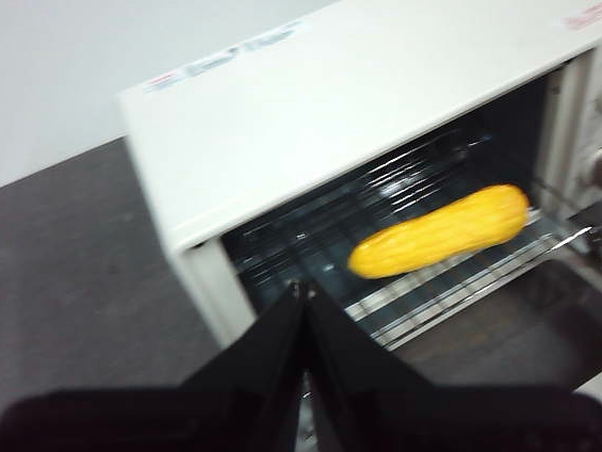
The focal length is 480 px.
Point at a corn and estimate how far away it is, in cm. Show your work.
Position in the image: (440, 230)
Edges: (348, 263), (528, 203)
Apparent size = √((528 - 348)² + (263 - 203)²) = 190 px
Actual size ≈ 13.5 cm
Distance from the camera = focal length · actual size / apparent size = 480 · 13.5 / 190 = 34.1 cm
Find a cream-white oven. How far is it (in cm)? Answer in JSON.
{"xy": [381, 67], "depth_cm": 34.2}
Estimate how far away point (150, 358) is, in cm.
45.0
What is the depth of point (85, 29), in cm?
63.6
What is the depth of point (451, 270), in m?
0.408
